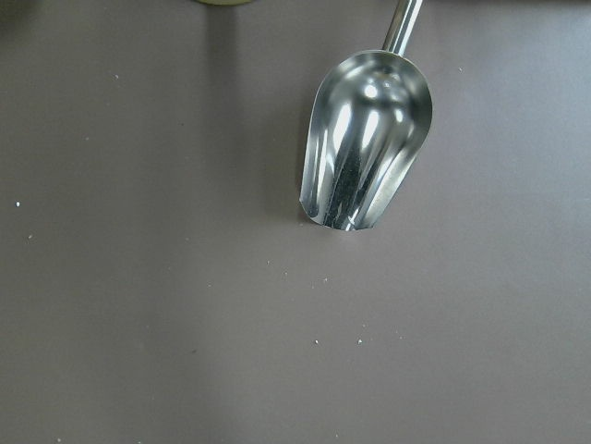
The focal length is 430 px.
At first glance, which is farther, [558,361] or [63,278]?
[558,361]

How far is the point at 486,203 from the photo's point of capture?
39.6 centimetres

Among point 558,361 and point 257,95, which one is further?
point 558,361

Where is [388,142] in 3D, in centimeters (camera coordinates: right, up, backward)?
(7.6, 6.4, -35.4)

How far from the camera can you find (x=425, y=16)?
0.385 metres

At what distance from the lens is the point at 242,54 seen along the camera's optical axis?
14.42 inches

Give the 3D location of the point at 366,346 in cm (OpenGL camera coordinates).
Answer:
(6.3, -11.3, -38.5)

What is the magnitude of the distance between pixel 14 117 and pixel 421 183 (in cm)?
34.9

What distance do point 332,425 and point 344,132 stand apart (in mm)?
258

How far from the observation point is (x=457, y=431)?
0.398 metres

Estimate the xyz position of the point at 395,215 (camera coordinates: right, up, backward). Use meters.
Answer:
(0.090, 0.004, -0.386)

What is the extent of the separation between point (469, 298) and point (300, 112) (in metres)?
0.230

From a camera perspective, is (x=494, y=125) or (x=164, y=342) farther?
(x=494, y=125)

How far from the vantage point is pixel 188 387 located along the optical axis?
0.367 metres

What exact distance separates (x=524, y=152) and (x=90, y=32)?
0.398 m

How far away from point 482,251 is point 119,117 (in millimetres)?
342

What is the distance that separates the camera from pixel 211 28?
363 millimetres

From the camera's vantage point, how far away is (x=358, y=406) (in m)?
0.385

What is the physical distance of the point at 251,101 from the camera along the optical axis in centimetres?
36.8

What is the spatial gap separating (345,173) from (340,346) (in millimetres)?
154

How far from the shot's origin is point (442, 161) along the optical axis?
0.391 meters
